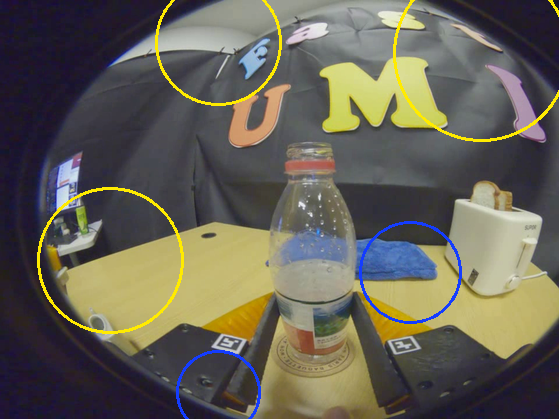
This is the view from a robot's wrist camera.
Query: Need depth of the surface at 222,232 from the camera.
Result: approx. 68.5 centimeters
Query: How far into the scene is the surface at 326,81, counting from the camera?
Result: approx. 48.0 centimeters
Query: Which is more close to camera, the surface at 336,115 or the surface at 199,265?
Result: the surface at 199,265
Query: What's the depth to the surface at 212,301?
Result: approx. 26.2 centimeters
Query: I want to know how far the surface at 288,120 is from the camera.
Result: approx. 58.4 centimeters
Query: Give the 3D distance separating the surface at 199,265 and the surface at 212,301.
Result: approx. 16.0 centimeters
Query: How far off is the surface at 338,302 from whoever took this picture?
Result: approx. 9.2 centimeters
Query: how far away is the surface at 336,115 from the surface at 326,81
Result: approx. 18.4 centimeters
